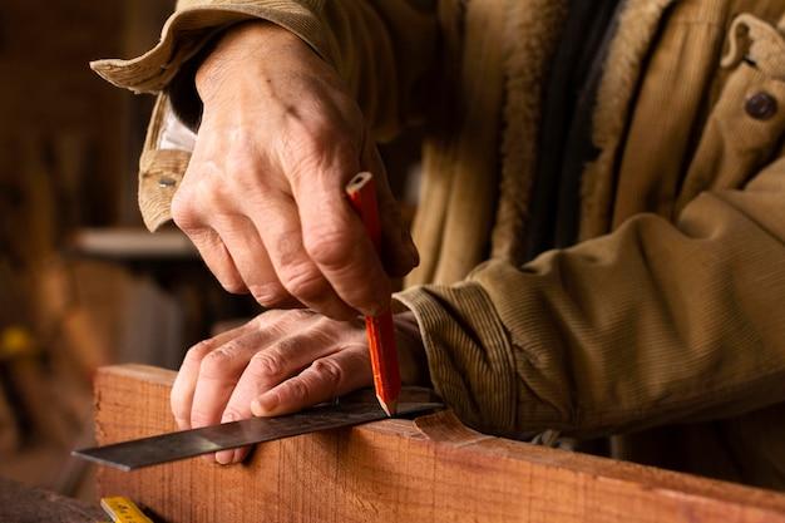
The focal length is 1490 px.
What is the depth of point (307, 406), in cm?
84.5
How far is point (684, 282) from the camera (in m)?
0.968
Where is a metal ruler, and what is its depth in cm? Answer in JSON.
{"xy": [238, 434], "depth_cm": 79.3}
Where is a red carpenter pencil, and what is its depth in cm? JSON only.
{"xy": [381, 320], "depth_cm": 83.0}
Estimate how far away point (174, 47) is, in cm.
93.6
